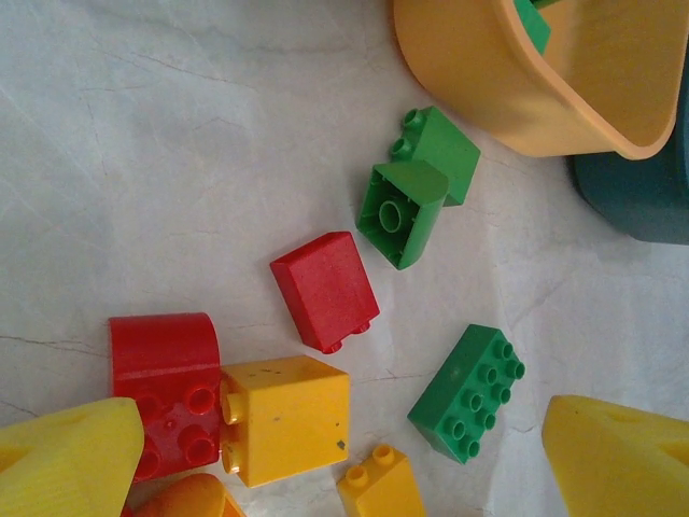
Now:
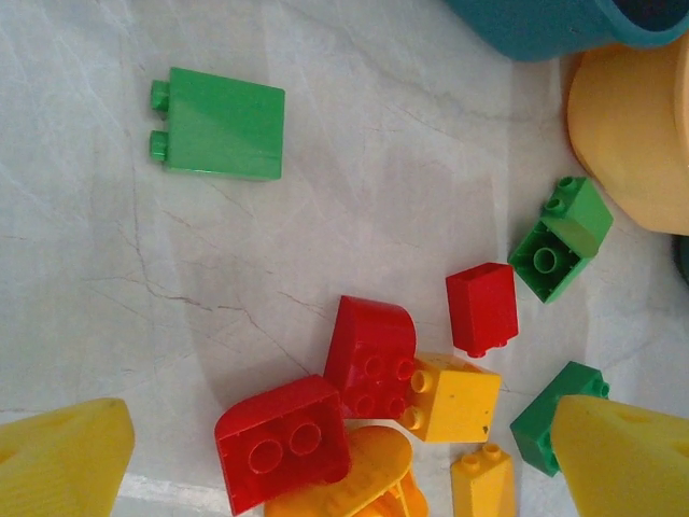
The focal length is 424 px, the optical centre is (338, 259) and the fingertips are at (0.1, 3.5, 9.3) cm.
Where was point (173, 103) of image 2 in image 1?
out of view
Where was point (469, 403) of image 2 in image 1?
[307, 420]
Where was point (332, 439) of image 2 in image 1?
out of view
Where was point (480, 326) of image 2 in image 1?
[322, 315]
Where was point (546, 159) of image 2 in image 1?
[382, 94]
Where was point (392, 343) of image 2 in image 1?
[177, 368]
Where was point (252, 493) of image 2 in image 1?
out of view
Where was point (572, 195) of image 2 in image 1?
[418, 132]
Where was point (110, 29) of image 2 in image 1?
out of view
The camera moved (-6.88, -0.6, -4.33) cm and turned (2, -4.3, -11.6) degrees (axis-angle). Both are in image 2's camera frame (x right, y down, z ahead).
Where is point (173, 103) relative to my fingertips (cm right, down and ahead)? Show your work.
In image 1: out of view, so can't triangulate
Depth by eye ≈ 13.2 cm
Right of the camera = (x - centre x) × depth / focal length = (173 - 338) × 13.2 / 424 = -5.1 cm
Down from the camera = (y - centre y) × depth / focal length = (103 - 259) × 13.2 / 424 = -4.9 cm
Offset = (right, down, depth) - fingertips = (-5.1, -4.9, 13.2) - (0.1, 3.5, 9.3) = (-5.2, -8.4, 3.9) cm
Would closing now pinch that exact spot? no
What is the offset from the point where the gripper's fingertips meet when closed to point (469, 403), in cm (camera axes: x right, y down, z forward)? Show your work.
In image 1: (307, 420)
Lens distortion: small
With the camera's turn undone = (307, 420) rotated by (-2, 4.3, 11.6) degrees = (305, 430)
Shift in x = 305 - 469 = -164 px
Pixels from centre = 305 - 338 = -33 px
Depth = (focal length × move right - pixels from centre × move ahead) / shift = (424 × (-6.88) - (-33) × (-4.33)) / (-164) = (-2917.12 - 142.89) / (-164) = -3060.01 / (-164) = 18.7 cm
Right of the camera = (x - centre x) × depth / focal length = (469 - 338) × 18.7 / 424 = 5.8 cm
Down from the camera = (y - centre y) × depth / focal length = (403 - 259) × 18.7 / 424 = 6.4 cm
Offset = (right, down, depth) - fingertips = (5.8, 6.4, 18.7) - (0.1, 3.5, 9.3) = (5.7, 2.9, 9.4) cm
Would closing now pinch that exact spot? no
